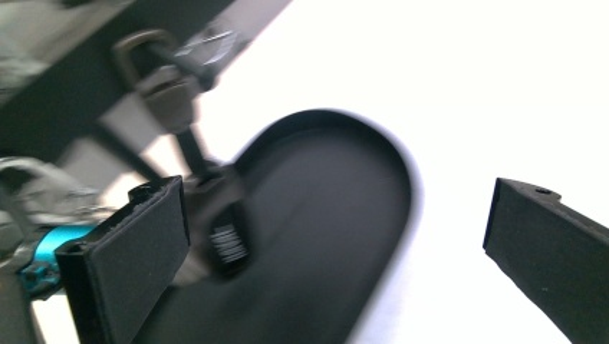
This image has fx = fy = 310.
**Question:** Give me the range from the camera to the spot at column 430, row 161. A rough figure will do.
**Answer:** About 28 cm.

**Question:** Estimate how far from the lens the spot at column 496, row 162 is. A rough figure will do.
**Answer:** About 27 cm.

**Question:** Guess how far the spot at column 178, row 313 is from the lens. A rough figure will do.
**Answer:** About 24 cm.

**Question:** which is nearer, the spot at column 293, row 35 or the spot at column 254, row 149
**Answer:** The spot at column 254, row 149.

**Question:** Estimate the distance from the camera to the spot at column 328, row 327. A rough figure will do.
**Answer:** About 23 cm.

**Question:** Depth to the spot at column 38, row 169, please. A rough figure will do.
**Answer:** About 10 cm.

